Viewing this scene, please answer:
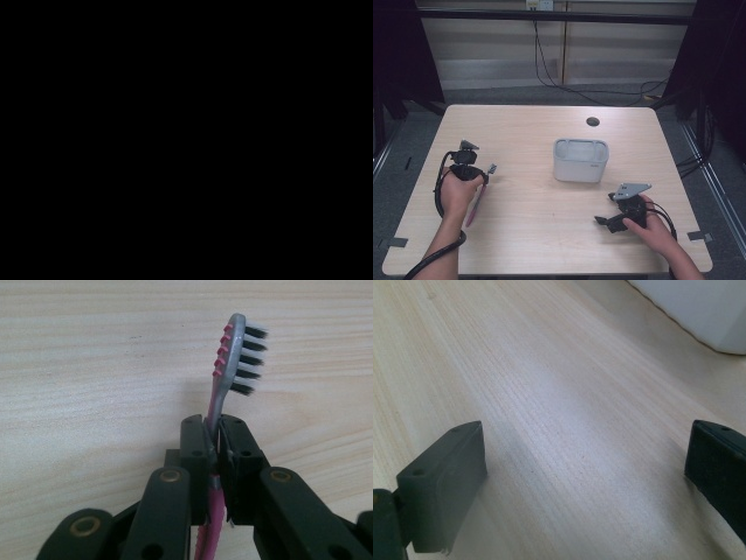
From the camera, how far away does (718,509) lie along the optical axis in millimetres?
74

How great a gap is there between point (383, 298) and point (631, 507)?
191 millimetres

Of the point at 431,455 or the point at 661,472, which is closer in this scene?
the point at 431,455

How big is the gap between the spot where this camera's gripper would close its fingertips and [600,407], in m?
0.016

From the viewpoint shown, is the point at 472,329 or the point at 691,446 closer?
the point at 691,446

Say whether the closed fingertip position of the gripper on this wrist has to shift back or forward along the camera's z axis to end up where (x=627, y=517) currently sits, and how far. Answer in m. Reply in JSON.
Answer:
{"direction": "back", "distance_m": 0.018}

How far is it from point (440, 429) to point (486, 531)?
1.99 inches

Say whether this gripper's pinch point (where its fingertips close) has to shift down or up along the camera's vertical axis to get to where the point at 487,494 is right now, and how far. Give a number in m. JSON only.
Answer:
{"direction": "down", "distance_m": 0.023}

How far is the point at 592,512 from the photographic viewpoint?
9.6 centimetres

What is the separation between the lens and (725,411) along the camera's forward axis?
0.114 meters

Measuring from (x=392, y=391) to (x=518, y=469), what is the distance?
0.078 m

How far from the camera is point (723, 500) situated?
7.2 cm

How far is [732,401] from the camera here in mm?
116

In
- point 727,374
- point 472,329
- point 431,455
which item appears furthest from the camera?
point 472,329

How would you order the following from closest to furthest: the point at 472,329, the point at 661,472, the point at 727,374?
the point at 661,472 < the point at 727,374 < the point at 472,329

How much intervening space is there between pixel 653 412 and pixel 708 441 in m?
0.040

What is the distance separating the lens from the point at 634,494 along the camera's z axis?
99 mm

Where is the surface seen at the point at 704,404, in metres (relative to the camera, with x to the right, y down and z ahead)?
(0.067, -0.007, 0.116)

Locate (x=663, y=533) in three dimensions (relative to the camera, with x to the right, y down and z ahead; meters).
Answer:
(0.038, 0.041, 0.091)

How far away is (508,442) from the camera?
11.1 cm

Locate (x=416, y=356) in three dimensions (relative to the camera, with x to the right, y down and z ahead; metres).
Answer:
(-0.077, -0.034, 0.137)

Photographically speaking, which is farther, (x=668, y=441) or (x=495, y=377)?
(x=495, y=377)

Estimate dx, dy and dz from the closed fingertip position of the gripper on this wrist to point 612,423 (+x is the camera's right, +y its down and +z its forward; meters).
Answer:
(0.014, -0.005, 0.001)

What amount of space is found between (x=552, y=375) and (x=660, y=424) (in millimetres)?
57

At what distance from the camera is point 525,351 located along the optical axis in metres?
0.136

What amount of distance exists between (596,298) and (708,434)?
0.113m

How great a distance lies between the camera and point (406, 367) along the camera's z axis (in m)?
0.134
